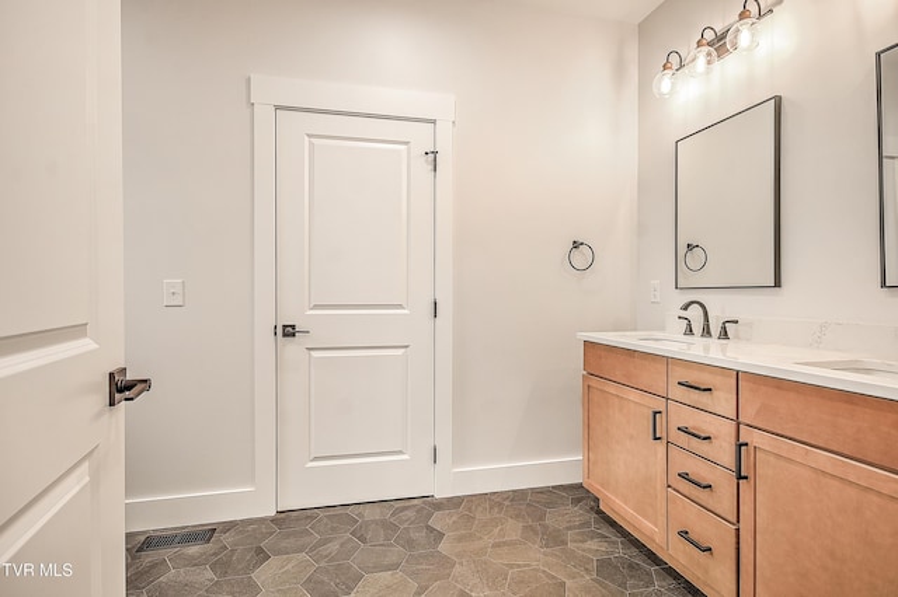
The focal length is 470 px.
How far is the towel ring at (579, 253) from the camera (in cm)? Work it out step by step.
Edge pixels: (580, 240), (580, 272)
Physical size: about 19.2 cm
Apparent size = 272 - 240 = 32 px
Depth = focal length * physical size / apparent size = 470 * 19.2 / 32 = 282.0 cm
